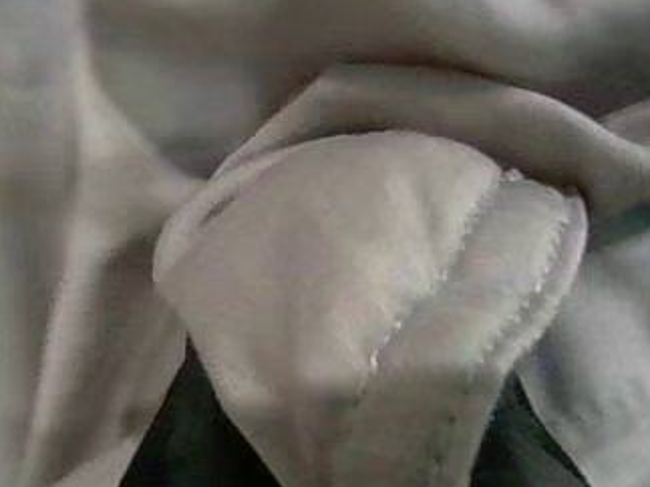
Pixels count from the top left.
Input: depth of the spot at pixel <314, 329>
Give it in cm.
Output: Approx. 6.3 cm
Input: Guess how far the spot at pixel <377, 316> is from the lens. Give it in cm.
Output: Approx. 6.2 cm
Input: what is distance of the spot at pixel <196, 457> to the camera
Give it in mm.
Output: Approx. 60 mm
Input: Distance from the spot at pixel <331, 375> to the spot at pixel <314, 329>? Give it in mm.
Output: Approx. 4 mm
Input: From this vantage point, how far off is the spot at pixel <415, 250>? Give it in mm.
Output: Approx. 68 mm
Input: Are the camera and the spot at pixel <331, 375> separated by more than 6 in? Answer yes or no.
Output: No
